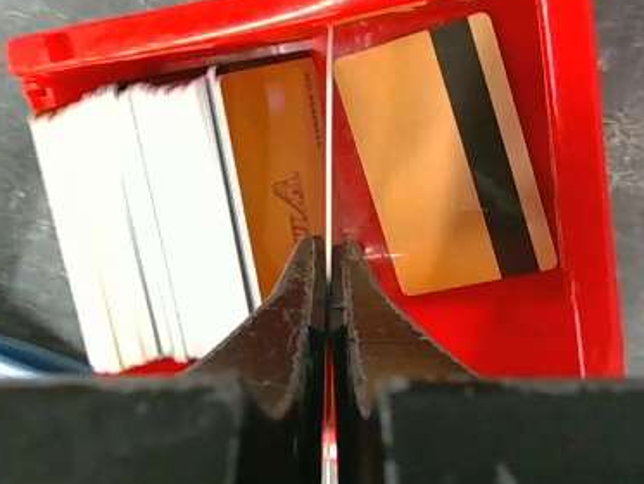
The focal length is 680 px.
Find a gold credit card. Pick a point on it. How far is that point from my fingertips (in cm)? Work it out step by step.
Where the fingertips would meet: pixel (327, 253), depth ≈ 14.9 cm
Gold credit card: pixel (427, 97), depth ≈ 19.6 cm
Ahead = object depth - fingertip depth = 19.6 - 14.9 = 4.7 cm
Right of the fingertips ≈ 2.8 cm
Down from the fingertips ≈ -4.0 cm
Distance = sqrt(ahead^2 + right^2 + down^2) = sqrt(4.7^2 + 2.8^2 + (-4.0)^2) = 6.8 cm
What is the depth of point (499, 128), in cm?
19.6
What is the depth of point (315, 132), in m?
0.199
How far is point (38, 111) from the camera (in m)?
0.207
